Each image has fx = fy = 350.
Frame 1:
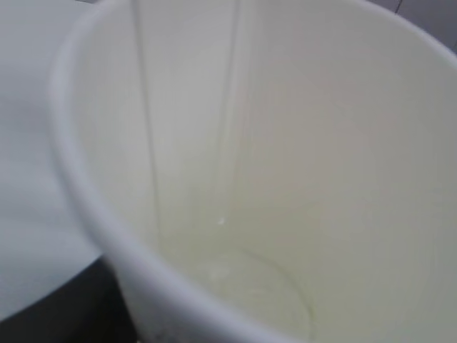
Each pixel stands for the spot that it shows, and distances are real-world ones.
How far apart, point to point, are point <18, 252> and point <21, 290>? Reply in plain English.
0.9 inches or so.
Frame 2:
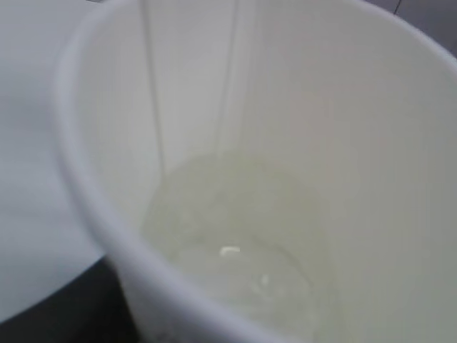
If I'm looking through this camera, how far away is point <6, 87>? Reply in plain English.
Around 10.9 inches.
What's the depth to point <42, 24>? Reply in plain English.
Around 14.0 inches.
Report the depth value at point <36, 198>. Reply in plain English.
I'd say 8.1 inches.
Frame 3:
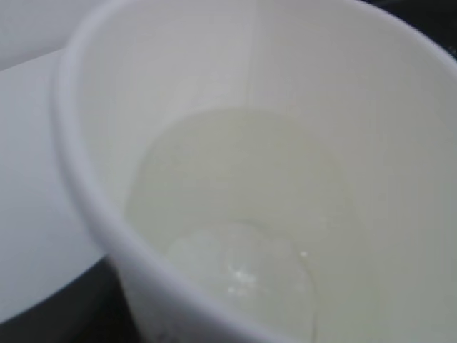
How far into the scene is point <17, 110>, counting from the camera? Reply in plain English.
Around 12.2 inches.
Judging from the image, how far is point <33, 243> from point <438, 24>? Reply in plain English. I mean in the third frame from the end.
Around 24.5 inches, point to point.
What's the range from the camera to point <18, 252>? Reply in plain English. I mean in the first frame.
I'd say 7.2 inches.
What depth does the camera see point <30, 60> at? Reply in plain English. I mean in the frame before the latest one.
Its depth is about 12.1 inches.
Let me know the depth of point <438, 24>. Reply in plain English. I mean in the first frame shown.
21.8 inches.
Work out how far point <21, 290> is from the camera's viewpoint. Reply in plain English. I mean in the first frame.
Maybe 6.6 inches.
